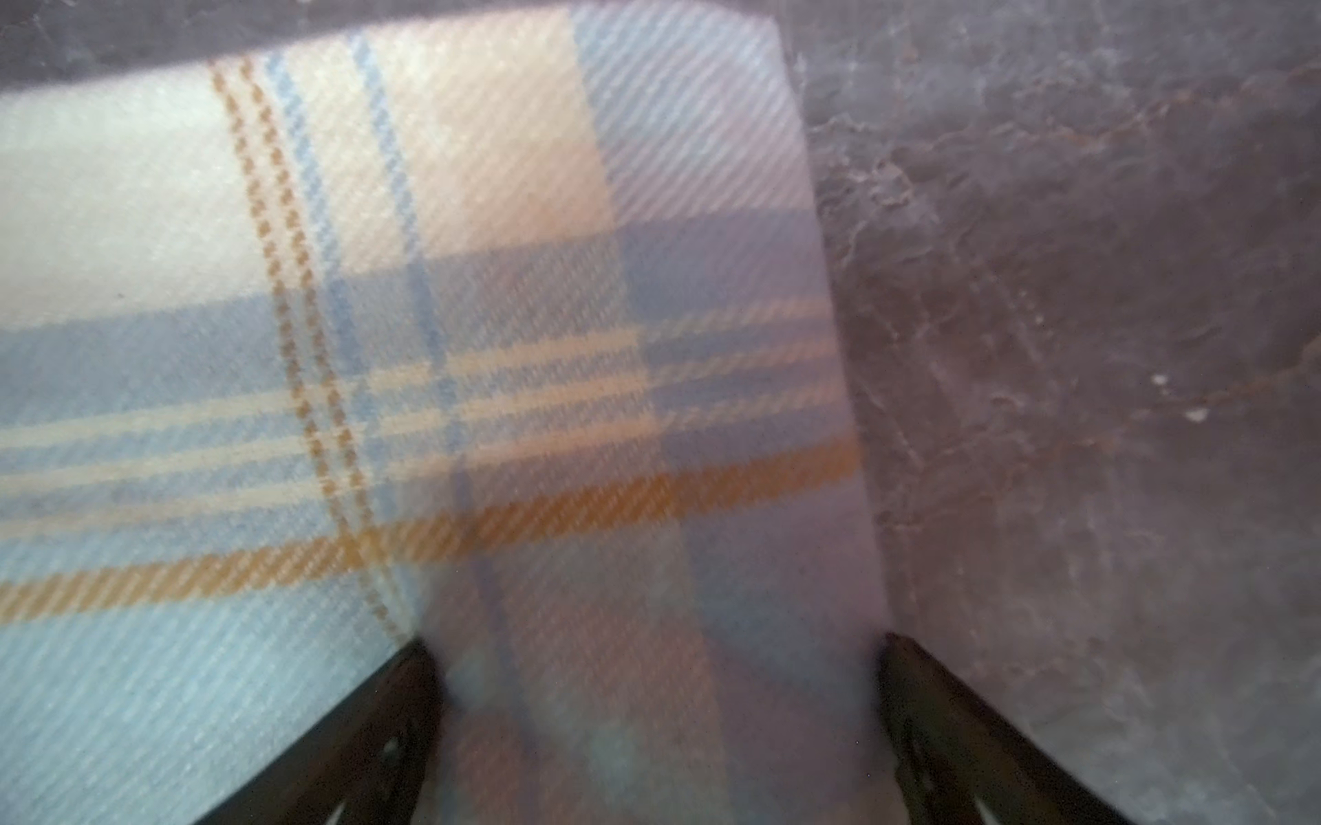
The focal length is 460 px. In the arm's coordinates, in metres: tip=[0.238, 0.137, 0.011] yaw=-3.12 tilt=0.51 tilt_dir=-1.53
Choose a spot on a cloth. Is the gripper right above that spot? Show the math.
Cloth: at (420, 356)
Where the gripper would land: (656, 653)
Gap right in the image ≈ -0.047 m
Gap up in the image ≈ 0.059 m
Image right, in the arm's axes = (cos(yaw), sin(yaw)) = (cos(-3.12), sin(-3.12)) = (-1.000, -0.022)
Image up, in the arm's axes = (-sin(yaw), cos(yaw)) = (0.022, -1.000)
Move = gap right * image right + gap up * image up = -0.047 * (-1.000, -0.022) + 0.059 * (0.022, -1.000) = (0.048, -0.058) m
Target = tip + move = (0.238, 0.137) + (0.048, -0.058) = (0.286, 0.079) m
Distance to move = sqrt(0.048^2 + (-0.058)^2) = 0.075 m
Lined up (within 0.02 m)? 0.075 >= 0.02, so no
